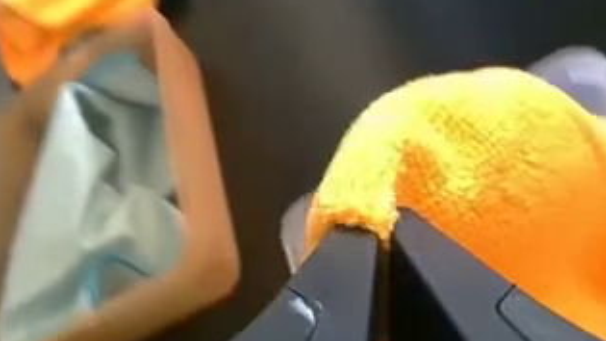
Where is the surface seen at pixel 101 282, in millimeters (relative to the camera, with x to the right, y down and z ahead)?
(-130, 71, 414)

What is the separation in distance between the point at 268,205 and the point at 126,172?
12.1cm

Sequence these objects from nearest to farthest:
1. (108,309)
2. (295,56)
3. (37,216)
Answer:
(108,309)
(37,216)
(295,56)

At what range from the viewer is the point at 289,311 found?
7.0cm

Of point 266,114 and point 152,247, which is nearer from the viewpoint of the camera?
point 152,247

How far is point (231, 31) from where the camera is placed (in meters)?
0.558

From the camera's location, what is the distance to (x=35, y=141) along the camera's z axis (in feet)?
1.886

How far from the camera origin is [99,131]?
0.498 meters

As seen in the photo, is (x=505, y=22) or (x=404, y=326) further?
(x=505, y=22)

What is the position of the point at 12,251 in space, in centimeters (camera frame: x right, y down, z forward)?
(-20.3, 5.6, 45.0)

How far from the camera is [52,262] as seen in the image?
0.434 meters

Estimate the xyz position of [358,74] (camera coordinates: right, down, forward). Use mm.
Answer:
(41, -71, 459)

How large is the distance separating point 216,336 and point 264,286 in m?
0.046

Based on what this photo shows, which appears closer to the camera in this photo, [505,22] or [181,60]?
[505,22]

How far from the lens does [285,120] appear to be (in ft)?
1.565

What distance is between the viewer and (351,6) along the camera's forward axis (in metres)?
0.492

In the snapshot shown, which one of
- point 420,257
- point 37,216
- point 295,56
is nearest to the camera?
point 420,257

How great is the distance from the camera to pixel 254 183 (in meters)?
0.467

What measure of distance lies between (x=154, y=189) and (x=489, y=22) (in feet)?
0.897

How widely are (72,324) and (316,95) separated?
9.00 inches

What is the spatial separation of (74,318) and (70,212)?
72 mm

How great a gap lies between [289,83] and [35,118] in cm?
24.7

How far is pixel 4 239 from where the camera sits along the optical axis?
1.619ft
